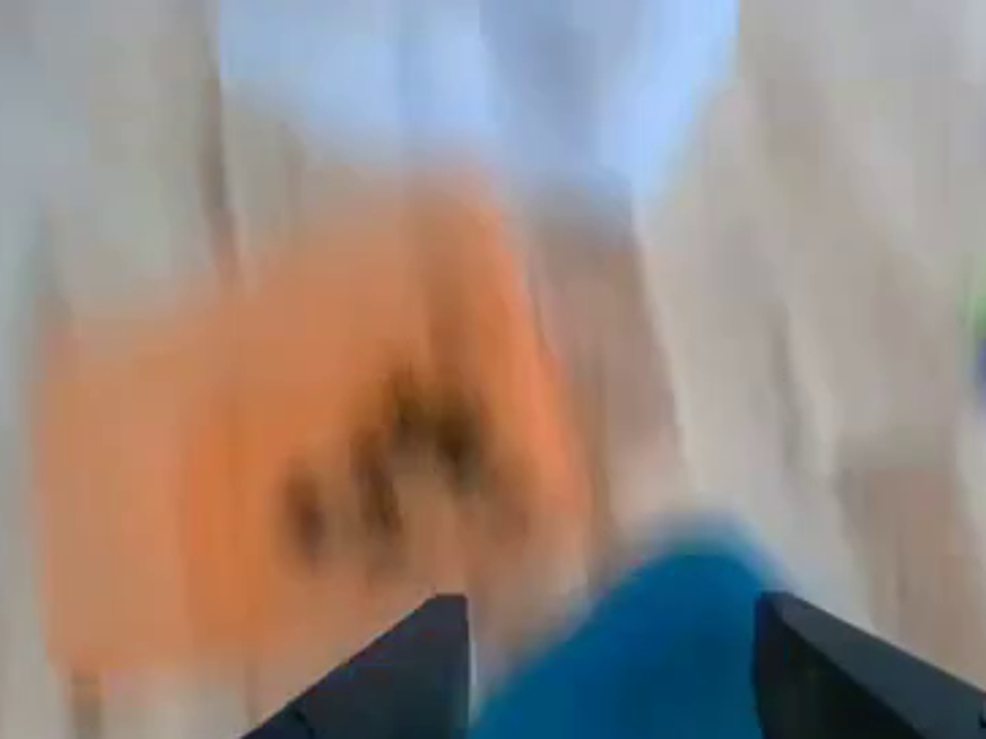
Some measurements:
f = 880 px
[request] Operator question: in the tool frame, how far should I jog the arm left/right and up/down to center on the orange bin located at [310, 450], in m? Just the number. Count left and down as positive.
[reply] 0.103, 0.057
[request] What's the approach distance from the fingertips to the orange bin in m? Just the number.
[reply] 0.238
